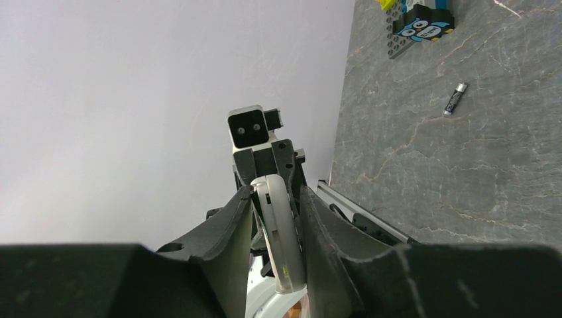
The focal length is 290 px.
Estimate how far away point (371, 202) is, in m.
0.539
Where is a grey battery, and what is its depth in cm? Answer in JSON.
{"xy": [455, 97], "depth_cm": 36.5}
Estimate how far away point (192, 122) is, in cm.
67.3
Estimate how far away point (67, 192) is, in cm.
63.5
